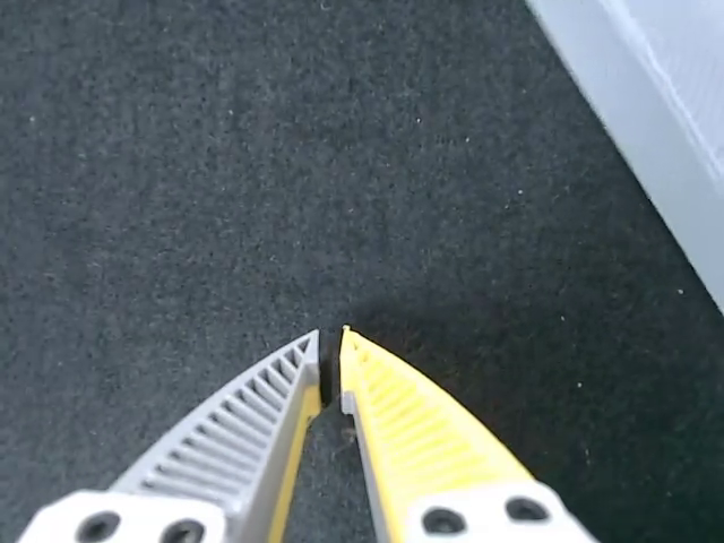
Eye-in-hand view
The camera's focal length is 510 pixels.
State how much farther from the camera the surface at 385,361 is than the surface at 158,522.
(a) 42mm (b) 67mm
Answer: a
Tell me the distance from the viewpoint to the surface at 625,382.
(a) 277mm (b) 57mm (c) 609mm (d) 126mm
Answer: d
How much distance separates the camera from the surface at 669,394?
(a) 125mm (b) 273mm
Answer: a
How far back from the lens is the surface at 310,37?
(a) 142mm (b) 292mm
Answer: a
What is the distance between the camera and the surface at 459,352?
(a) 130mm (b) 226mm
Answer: a
